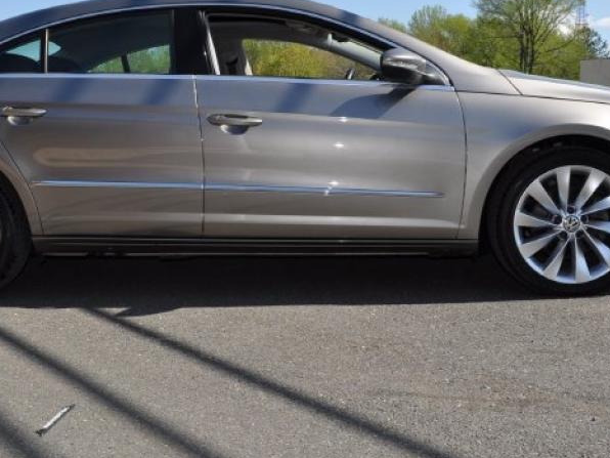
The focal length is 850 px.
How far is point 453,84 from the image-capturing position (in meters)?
4.36

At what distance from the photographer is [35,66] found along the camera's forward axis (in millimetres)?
4375

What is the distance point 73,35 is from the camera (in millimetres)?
4398

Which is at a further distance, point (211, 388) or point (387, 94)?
point (387, 94)

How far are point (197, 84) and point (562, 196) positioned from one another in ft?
6.34

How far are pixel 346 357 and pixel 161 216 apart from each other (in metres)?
1.34

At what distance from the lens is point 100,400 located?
295 centimetres

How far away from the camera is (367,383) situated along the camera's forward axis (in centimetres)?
312

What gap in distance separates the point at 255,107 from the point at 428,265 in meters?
1.64

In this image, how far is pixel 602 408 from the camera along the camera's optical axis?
290cm

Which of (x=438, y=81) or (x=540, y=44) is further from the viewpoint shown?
(x=540, y=44)

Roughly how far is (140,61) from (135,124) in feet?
1.23

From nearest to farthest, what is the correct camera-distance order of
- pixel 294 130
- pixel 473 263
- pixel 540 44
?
pixel 294 130 → pixel 473 263 → pixel 540 44

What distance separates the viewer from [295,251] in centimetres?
431

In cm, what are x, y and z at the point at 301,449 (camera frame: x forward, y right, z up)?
(253, -1, -65)

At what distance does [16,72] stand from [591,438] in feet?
10.7

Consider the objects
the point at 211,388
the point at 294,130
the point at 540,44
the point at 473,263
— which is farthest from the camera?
the point at 540,44

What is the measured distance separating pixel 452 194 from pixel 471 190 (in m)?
0.10

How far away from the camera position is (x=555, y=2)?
63433mm

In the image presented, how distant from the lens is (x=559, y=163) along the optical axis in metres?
4.35

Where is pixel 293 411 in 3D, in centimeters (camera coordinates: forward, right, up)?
(285, -4, -60)

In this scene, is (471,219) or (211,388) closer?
(211,388)

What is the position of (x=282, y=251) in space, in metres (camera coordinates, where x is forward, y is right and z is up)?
(4.31, -0.11, -0.11)
